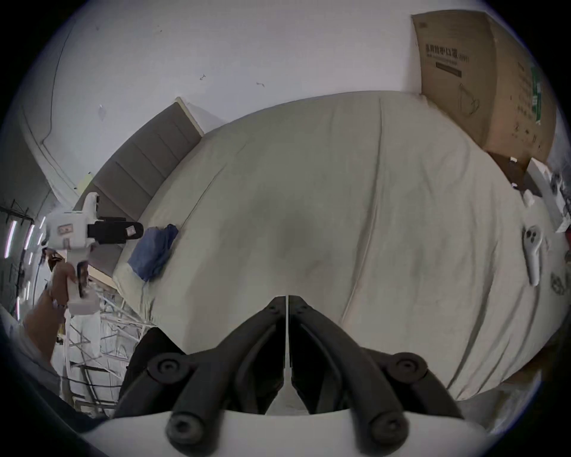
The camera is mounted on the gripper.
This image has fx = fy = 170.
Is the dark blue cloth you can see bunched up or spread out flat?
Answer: Bunched up
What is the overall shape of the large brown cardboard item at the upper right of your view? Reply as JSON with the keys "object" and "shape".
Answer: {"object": "cardboard box", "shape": "rectangular box"}
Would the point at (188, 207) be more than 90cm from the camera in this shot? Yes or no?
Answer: no
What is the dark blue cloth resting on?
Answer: The bed with the beige sheet
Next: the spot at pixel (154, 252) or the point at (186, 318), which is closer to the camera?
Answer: the point at (186, 318)
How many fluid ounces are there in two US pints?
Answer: There are 32 US fluid ounces in two US pints.
